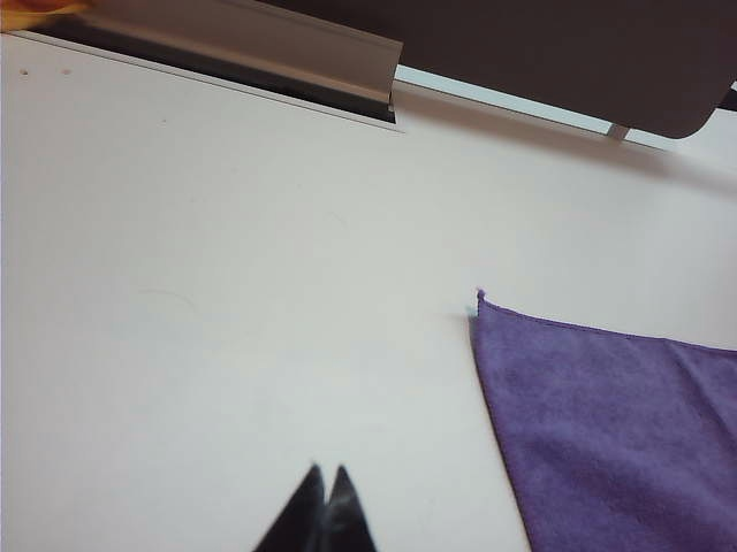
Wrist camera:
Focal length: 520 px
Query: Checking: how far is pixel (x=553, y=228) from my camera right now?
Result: 45.3 cm
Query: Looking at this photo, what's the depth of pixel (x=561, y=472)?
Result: 24.8 cm
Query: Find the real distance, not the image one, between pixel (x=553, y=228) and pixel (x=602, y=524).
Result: 27.1 cm
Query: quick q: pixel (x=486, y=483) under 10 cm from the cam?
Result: no
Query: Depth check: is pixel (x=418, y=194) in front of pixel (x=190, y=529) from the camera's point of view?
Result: no
